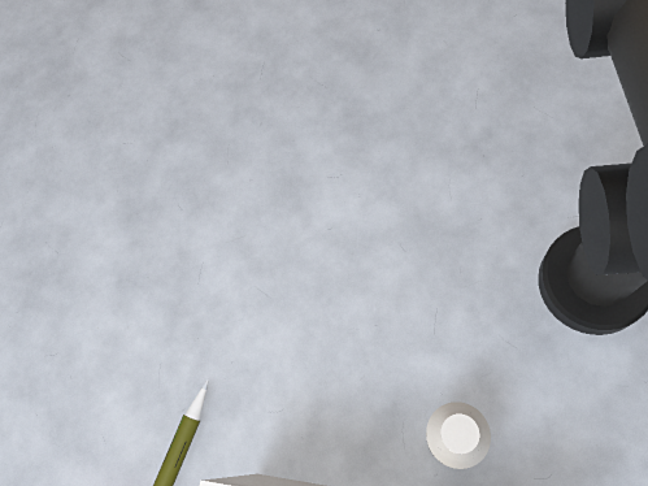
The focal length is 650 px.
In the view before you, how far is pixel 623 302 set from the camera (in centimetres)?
61.1

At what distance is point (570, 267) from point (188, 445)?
41.1cm

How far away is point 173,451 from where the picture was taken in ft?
2.131

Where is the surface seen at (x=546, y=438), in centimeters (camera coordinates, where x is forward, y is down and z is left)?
(61.9, 18.4, -21.0)

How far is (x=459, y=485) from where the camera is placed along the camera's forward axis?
24.34 inches

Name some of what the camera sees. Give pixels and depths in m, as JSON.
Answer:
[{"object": "bottle", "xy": [459, 435], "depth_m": 0.518}, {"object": "marker", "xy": [177, 454], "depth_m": 0.649}]

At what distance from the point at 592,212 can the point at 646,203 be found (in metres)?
0.109

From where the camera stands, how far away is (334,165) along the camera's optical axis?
2.420ft

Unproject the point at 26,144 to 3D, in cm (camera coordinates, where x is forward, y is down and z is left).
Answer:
(81.1, -12.3, 37.4)

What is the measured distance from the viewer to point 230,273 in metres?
0.717

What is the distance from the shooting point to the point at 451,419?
523 mm

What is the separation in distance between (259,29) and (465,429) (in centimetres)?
54.6

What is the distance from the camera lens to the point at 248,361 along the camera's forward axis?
68.4 centimetres

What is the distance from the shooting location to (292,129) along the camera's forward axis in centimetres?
76.0
